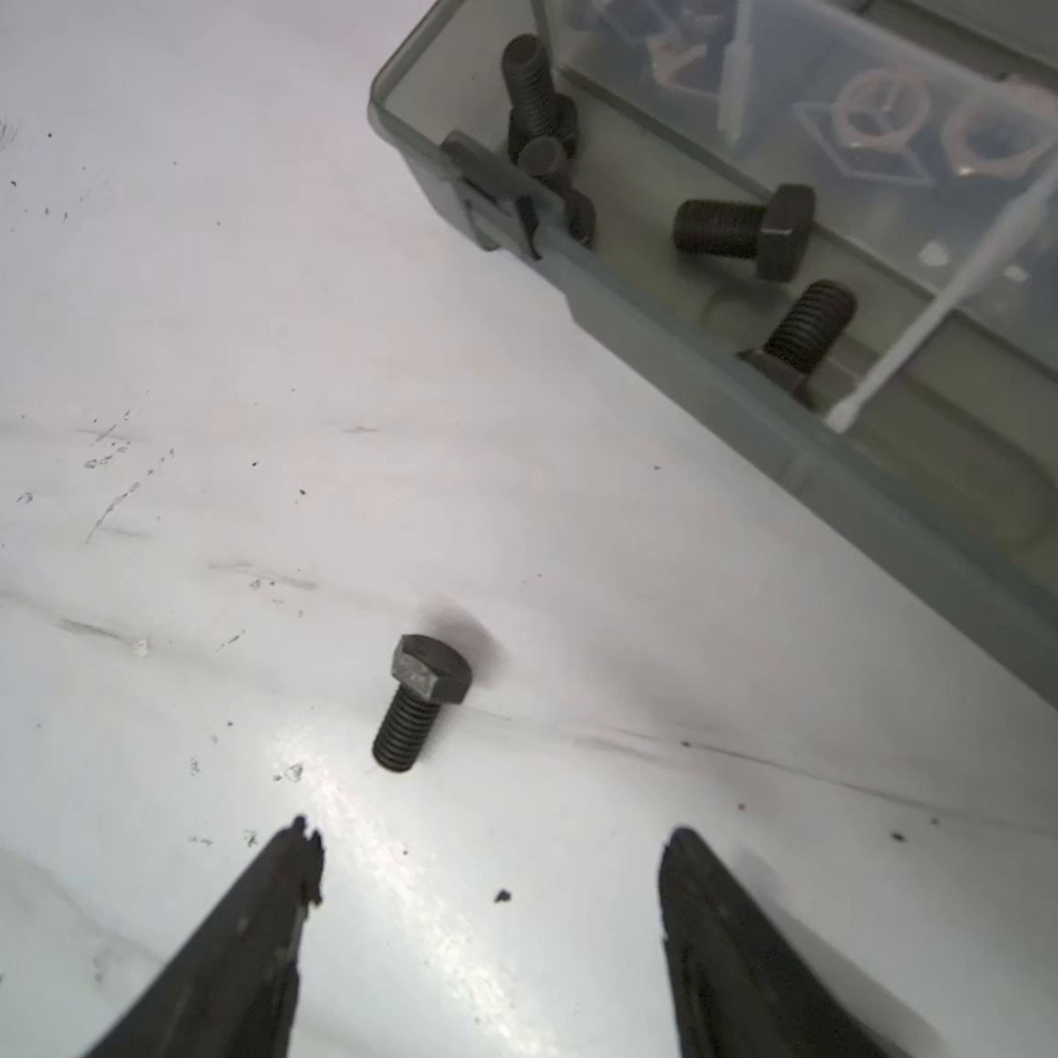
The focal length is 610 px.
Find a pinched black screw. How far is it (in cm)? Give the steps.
Position in the image: (723, 228)
Edges: (673, 233), (810, 233)
Apparent size = 810 - 673 = 137 px
Actual size: about 3.5 cm
Distance = focal length * actual size / apparent size = 610 * 3.5 / 137 = 15.6 cm
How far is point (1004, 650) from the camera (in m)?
0.132
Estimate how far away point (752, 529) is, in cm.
16.6
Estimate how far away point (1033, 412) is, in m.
0.149
